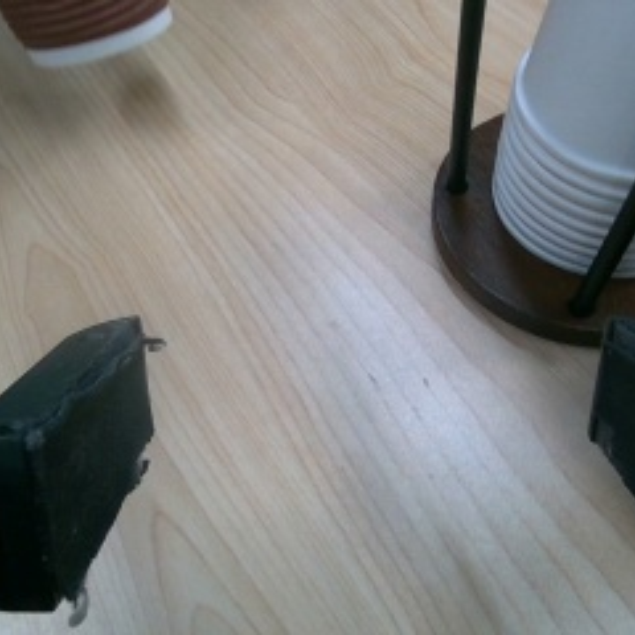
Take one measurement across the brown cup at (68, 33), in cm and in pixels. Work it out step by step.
True size: about 5.5 cm
Endpoints: (14, 33), (160, 33)
Size in the image = 160 - 14 = 146 px
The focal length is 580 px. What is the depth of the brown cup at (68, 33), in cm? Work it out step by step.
Distance from the camera = focal length * true size / size in the image = 580 * 5.5 / 146 = 21.8 cm
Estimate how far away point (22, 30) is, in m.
0.22
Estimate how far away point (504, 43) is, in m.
0.28
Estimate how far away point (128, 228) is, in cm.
23.7
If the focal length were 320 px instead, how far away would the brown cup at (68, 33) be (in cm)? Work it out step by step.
Distance from the camera = focal length * true size / size in the image = 320 * 5.5 / 146 = 12.1 cm
